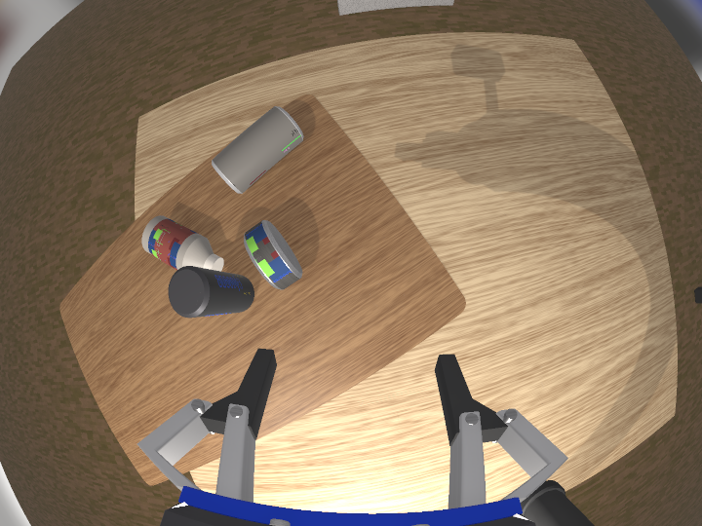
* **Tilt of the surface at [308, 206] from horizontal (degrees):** 0
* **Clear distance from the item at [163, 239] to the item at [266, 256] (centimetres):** 5
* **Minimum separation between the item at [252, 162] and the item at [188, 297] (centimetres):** 11
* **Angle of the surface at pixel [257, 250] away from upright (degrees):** 87
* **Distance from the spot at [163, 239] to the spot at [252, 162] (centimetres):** 16
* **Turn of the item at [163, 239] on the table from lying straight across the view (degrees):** 24
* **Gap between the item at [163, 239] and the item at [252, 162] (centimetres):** 8
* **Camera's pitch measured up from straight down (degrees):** 7
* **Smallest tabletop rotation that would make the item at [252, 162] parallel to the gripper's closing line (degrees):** 44
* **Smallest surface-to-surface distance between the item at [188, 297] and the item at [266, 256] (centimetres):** 4
